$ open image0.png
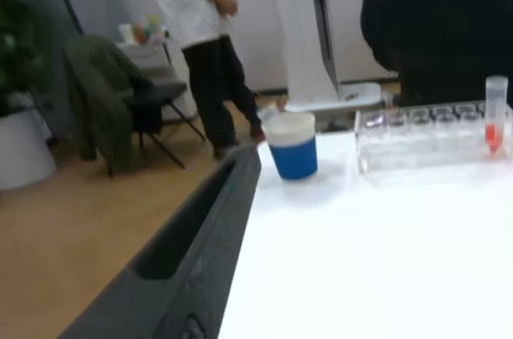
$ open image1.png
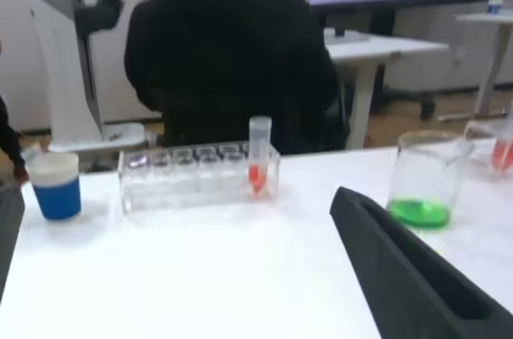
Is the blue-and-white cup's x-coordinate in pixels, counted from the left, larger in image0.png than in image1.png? Yes
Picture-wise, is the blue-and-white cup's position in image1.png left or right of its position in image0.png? Left
